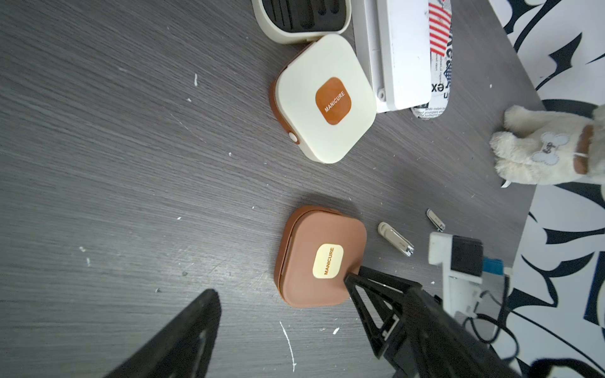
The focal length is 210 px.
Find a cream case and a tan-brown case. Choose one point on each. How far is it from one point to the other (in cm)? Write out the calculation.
Cream case: at (322, 101), depth ≈ 22.0 cm
Tan-brown case: at (318, 227), depth ≈ 24.4 cm
Gap across the image ≈ 12.8 cm
Depth gap = 24.4 − 22.0 = 2.4 cm
Total distance = √(gap across the image² + depth gap²) = √(12.8² + 2.4²) = 13.0 cm
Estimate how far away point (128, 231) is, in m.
0.18
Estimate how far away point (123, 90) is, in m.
0.17
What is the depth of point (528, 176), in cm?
44.5
